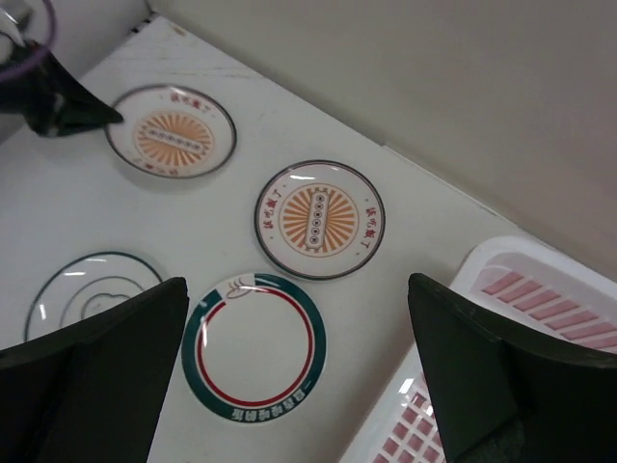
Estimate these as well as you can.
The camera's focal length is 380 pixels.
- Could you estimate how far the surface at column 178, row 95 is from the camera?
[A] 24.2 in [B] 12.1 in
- [A] 24.2 in
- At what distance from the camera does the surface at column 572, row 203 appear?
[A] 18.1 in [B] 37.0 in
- [A] 18.1 in
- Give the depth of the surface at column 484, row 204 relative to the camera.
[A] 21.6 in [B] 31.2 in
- [A] 21.6 in
